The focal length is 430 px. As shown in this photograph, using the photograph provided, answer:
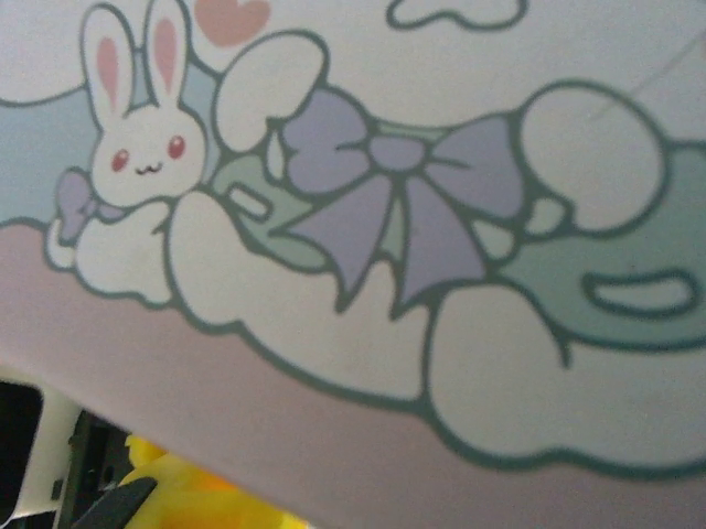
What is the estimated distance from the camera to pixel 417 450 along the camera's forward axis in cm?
8.7

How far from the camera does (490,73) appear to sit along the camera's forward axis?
0.327ft

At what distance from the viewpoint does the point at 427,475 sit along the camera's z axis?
8.4 cm

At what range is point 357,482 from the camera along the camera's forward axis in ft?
0.277

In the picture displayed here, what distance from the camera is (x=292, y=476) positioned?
0.094 m

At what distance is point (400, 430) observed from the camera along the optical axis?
8.9 centimetres

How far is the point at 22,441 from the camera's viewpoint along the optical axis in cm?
14.1

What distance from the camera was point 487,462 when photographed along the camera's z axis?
8.2 centimetres
